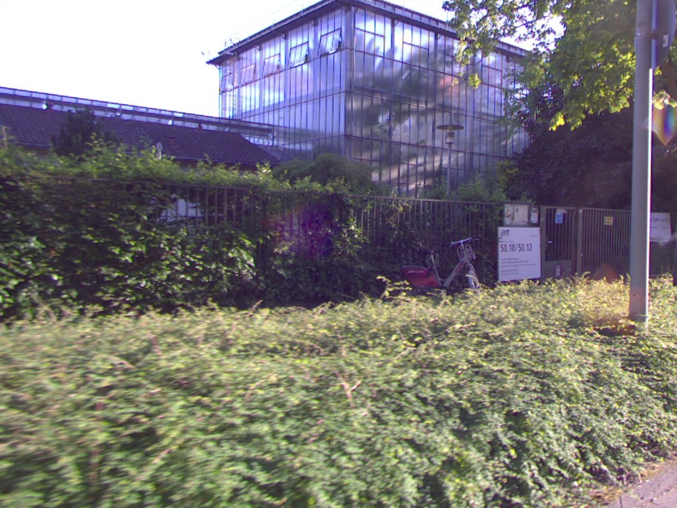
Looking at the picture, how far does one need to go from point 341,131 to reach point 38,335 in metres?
22.6

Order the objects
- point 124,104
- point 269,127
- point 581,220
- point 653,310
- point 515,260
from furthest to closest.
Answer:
point 269,127
point 124,104
point 581,220
point 515,260
point 653,310

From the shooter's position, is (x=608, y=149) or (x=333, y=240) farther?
(x=608, y=149)

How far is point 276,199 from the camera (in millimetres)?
8295

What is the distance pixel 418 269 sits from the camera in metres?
8.77

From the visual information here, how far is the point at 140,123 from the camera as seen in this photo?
2866 cm

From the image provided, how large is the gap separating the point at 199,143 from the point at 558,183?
17374 millimetres

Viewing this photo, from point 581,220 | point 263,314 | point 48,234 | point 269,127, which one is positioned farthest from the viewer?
point 269,127

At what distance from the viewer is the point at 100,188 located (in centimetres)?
683

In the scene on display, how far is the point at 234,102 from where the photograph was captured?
123ft

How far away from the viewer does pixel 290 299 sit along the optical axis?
8225 mm

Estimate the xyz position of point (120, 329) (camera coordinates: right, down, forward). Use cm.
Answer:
(-244, 81, 697)

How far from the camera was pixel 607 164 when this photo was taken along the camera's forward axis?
15343 millimetres

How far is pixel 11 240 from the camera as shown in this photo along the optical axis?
20.6 ft

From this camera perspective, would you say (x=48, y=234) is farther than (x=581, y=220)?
No

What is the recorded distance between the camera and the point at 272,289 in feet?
25.9

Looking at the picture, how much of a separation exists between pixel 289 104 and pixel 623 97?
25.9 meters

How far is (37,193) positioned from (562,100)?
6.21 meters

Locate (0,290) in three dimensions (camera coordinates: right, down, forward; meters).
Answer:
(-3.33, 0.34, 6.22)

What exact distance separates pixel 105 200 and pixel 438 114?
2647 centimetres

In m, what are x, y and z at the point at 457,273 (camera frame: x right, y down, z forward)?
(1.88, 0.30, 9.00)

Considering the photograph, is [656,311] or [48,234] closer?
[656,311]

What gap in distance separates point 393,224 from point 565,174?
9298mm
